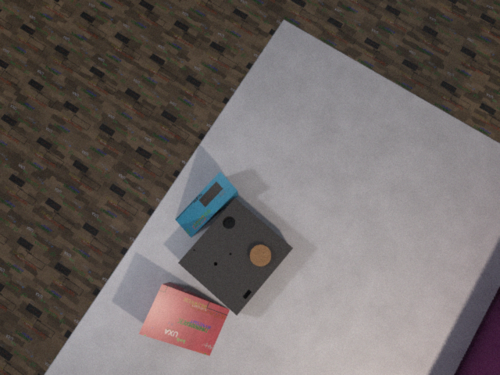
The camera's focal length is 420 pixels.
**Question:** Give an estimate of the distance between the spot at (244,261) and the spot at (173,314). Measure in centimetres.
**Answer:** Approx. 17.1 cm.

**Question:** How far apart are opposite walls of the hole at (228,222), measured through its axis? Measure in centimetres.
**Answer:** Approx. 2.6 cm.

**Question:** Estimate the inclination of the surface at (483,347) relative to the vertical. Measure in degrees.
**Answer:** Approx. 0°.

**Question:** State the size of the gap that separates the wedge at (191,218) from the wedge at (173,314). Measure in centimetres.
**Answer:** Approx. 10.1 cm.

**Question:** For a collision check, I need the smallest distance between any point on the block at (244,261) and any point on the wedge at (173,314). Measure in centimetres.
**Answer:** Approx. 0.6 cm.

